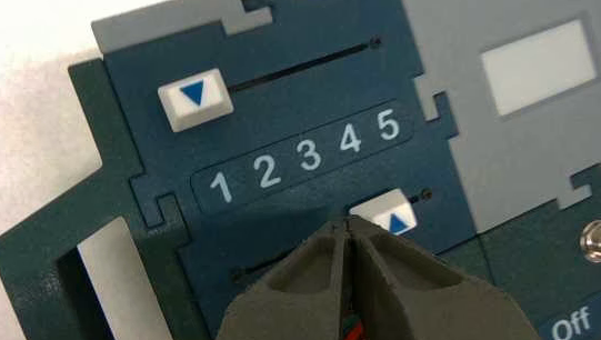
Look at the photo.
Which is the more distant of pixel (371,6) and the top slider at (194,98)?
Pixel (371,6).

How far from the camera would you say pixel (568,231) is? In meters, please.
0.184 meters.

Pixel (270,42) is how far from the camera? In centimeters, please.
15.5 centimeters.

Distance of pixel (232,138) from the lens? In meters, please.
0.152 meters.

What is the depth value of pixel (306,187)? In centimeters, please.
15.9 centimeters.

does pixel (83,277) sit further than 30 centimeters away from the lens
Nope.

